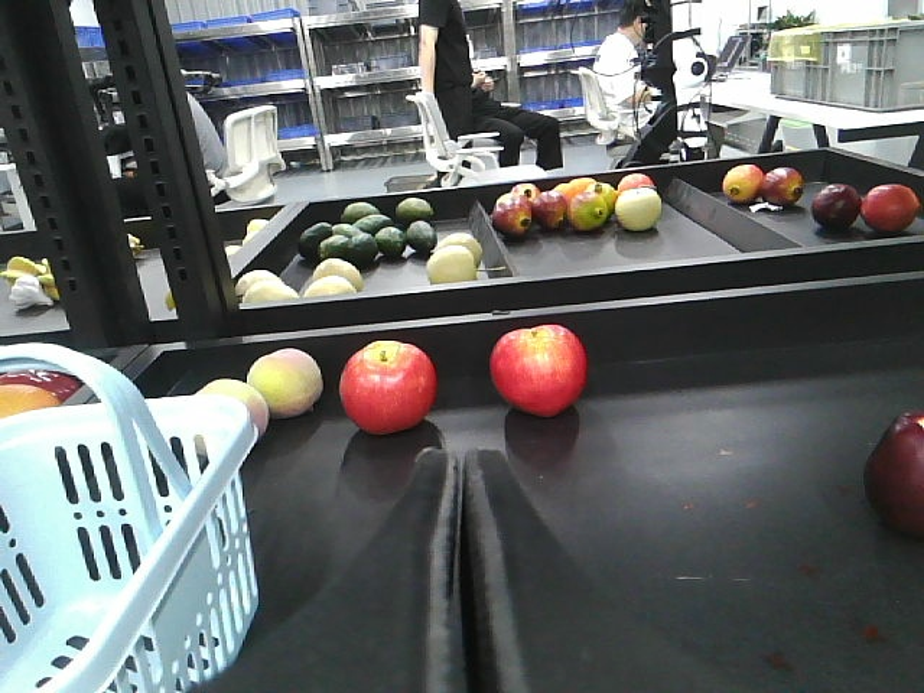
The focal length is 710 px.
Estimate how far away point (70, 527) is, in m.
0.506
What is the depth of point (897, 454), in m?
0.481
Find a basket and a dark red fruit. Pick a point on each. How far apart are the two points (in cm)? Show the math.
Basket: pixel (101, 536), depth ≈ 51.3 cm
Dark red fruit: pixel (898, 474), depth ≈ 47.7 cm
Offset in the image plane ≈ 54.7 cm
Depth offset = 51.3 - 47.7 = 3.6 cm
Total distance = √(offset in the image plane² + depth offset²) = √(54.7² + 3.6²) = 54.8 cm
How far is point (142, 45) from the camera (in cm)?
73.6
